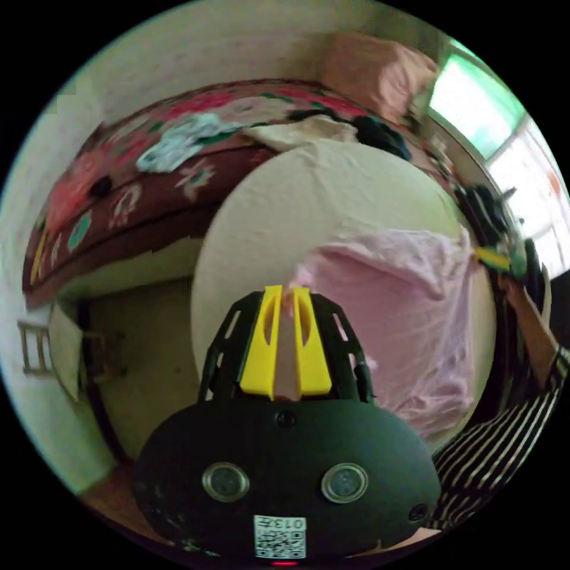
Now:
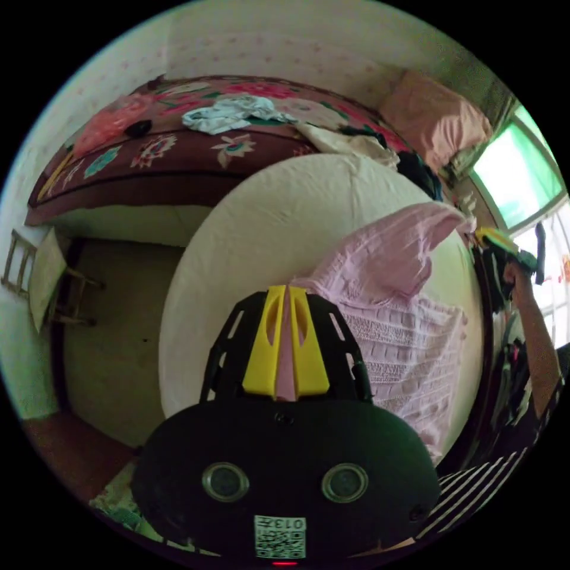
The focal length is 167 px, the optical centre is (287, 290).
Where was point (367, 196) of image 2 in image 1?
[333, 183]
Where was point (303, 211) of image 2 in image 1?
[277, 223]
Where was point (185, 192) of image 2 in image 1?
[168, 234]
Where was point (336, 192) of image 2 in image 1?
[302, 191]
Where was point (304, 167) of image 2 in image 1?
[266, 178]
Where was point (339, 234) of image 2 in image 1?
[315, 232]
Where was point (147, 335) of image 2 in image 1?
[178, 366]
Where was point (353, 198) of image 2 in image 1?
[320, 191]
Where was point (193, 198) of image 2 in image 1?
[177, 236]
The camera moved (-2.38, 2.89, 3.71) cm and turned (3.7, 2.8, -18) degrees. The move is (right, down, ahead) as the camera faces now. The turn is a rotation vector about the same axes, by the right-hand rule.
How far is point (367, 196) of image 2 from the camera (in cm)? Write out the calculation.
Same point in image 1: (333, 183)
Lens distortion: too large to triangulate
Depth by eye ≈ 32.8 cm
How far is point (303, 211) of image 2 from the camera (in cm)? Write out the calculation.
Same point in image 1: (277, 223)
Lens distortion: too large to triangulate
Depth by eye ≈ 26.9 cm
